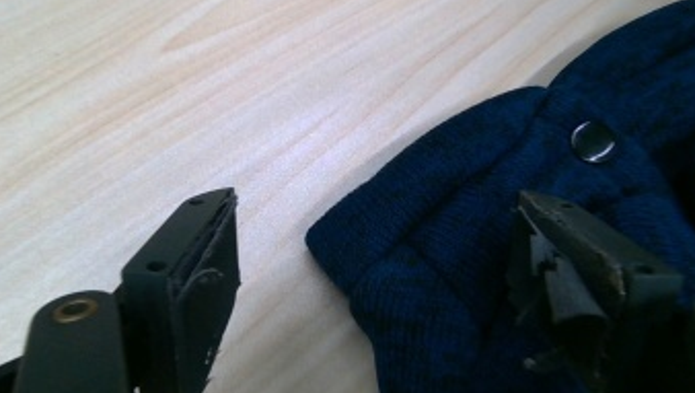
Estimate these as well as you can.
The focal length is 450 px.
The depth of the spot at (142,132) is 13.9cm.
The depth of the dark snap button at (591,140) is 10.7cm.
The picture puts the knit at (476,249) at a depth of 9.4cm.
